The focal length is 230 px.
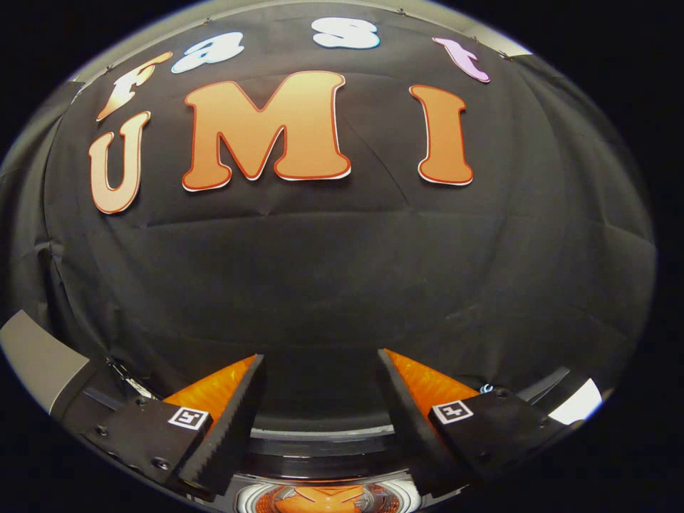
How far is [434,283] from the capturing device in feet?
1.813

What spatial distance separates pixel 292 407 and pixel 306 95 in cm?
105.4

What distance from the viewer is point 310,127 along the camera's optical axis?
39.8cm

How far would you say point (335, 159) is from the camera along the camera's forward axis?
424 millimetres

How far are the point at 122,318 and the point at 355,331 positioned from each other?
80.0 cm

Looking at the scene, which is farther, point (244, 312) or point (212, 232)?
point (244, 312)

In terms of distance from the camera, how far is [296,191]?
0.436m

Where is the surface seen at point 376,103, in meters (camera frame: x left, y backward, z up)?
(-0.085, -0.402, 0.383)

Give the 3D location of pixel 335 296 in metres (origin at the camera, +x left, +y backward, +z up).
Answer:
(0.015, -0.523, -0.105)

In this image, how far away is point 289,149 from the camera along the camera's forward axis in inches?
15.97

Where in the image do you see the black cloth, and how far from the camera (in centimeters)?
(313, 271), 49.6 centimeters

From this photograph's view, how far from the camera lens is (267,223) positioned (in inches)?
17.72

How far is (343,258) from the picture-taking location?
495 mm

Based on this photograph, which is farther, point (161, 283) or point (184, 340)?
point (184, 340)

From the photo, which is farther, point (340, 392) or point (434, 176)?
point (340, 392)

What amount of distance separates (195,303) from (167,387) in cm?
62.0

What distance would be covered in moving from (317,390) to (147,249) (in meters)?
0.700

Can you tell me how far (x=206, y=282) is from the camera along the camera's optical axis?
0.481 meters

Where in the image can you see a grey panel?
(39, 356)
